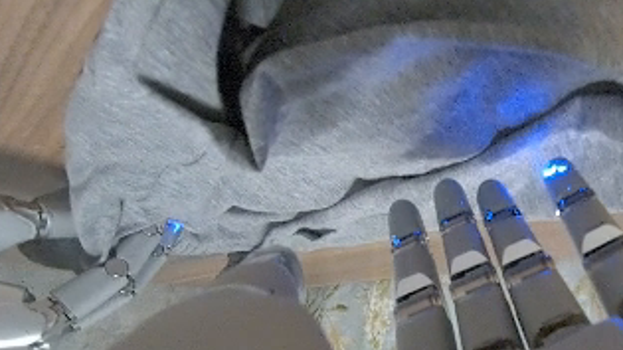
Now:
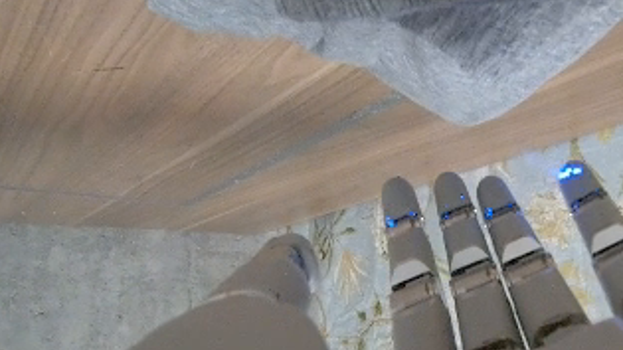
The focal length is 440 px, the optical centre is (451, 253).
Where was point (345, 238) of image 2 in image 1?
[335, 314]
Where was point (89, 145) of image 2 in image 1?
hidden
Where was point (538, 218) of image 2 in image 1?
hidden
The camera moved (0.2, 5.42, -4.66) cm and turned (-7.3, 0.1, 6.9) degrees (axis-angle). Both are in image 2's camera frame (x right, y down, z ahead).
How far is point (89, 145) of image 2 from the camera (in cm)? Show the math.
Match in image 1: hidden, so can't triangulate
Depth ≈ 44.1 cm
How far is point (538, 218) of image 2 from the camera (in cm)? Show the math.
Match in image 1: hidden, so can't triangulate
Depth ≈ 60.9 cm
